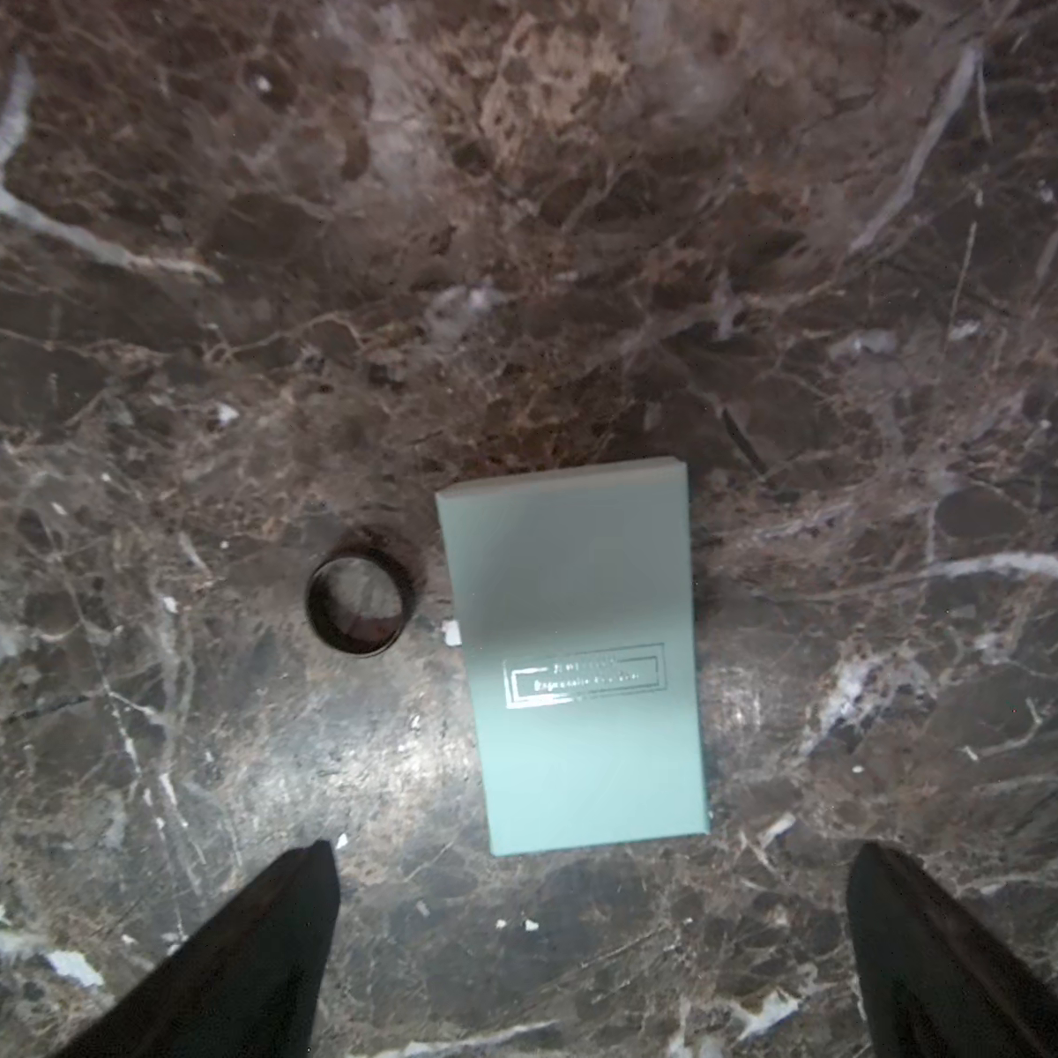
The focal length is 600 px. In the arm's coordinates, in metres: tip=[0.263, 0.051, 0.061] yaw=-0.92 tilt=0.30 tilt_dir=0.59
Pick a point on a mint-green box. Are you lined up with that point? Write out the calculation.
Mint-green box: at (569, 545)
Going straight down, the gripper lands at: (587, 758)
Error right in the picture ≈ -0.005 m
Error up in the picture ≈ 0.045 m
Picture right, in the arm's axes = (cos(yaw), sin(yaw)) = (cos(-0.92), sin(-0.92)) = (0.606, -0.796)
Picture up, in the arm's axes = (-sin(yaw), cos(yaw)) = (0.796, 0.606)
Move = error right × picture right + error up × picture up = -0.005 × (0.606, -0.796) + 0.045 × (0.796, 0.606) = (0.033, 0.031) m
New position = tip + move = (0.263, 0.051) + (0.033, 0.031) = (0.296, 0.082) m
Distance to move = √(0.033² + 0.031²) = 0.045 m
Lined up (within 0.02 m)? 0.045 ≥ 0.02, so no
